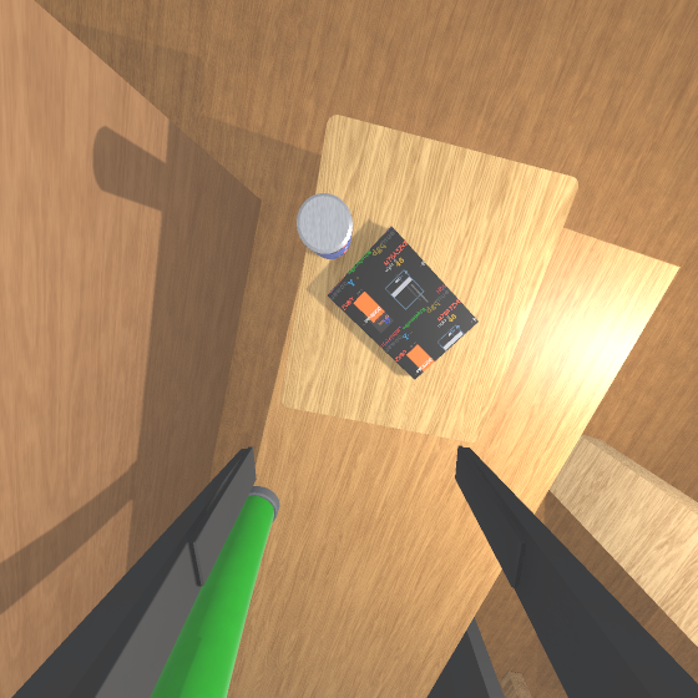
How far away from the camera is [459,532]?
0.592 metres

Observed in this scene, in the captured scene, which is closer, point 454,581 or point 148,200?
point 148,200

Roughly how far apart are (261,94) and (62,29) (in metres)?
0.850

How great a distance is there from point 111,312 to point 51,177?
22.5 cm

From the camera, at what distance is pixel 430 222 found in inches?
16.76

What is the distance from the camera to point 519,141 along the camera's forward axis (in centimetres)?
101.9

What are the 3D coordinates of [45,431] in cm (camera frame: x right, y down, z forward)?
(-49.7, 13.6, 44.0)

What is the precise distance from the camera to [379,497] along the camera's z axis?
566 millimetres

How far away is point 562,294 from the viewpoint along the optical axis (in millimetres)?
457

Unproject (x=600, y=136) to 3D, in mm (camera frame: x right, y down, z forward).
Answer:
(951, -805, 1017)

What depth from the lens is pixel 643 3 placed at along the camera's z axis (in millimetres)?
915

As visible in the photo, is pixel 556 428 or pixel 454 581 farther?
pixel 454 581

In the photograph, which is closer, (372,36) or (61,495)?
(61,495)

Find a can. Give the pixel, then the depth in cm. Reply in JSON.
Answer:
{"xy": [325, 226], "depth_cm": 31.4}

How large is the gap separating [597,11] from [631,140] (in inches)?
17.16

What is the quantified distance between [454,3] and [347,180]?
3.627ft

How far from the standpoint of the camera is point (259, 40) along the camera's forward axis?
93.4 centimetres

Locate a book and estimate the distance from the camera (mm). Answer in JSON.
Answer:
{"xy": [403, 304], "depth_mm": 441}

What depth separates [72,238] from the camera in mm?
398
